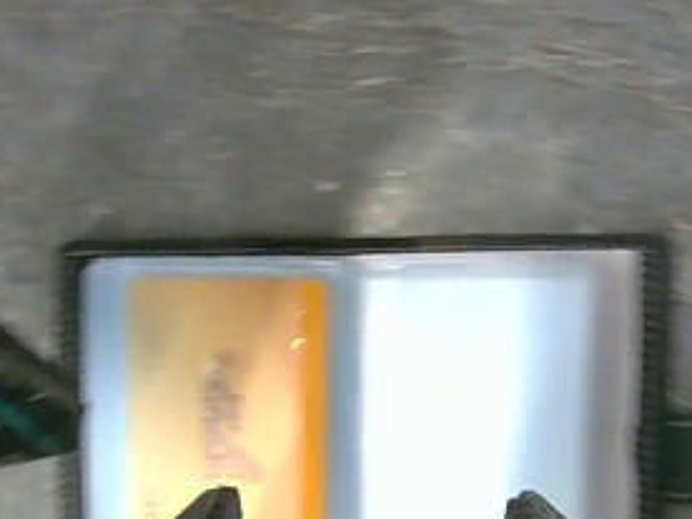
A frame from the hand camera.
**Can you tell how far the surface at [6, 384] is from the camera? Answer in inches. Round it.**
8

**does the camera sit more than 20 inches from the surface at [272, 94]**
No.

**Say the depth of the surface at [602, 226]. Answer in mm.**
230

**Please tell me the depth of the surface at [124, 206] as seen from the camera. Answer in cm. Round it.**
27

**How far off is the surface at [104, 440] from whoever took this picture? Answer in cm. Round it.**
26

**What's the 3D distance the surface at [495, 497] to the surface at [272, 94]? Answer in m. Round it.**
0.12

